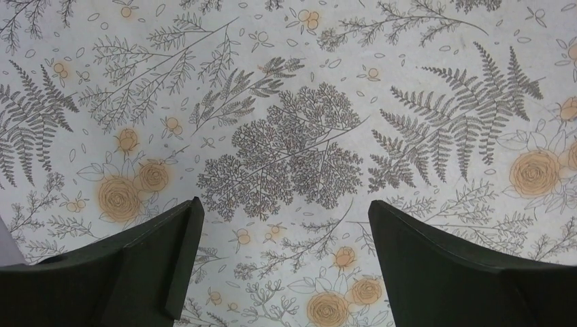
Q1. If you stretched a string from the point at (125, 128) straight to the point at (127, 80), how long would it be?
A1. About 4.1 cm.

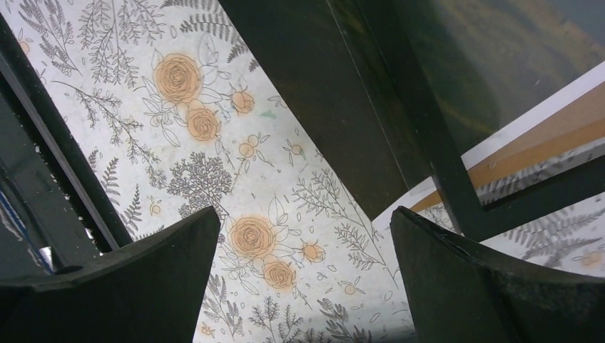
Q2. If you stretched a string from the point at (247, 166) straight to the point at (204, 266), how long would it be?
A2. About 13.9 cm.

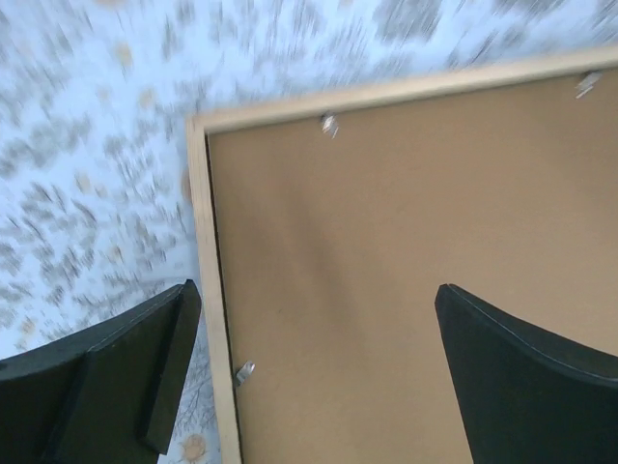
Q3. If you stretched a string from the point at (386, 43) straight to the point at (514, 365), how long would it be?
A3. About 31.2 cm.

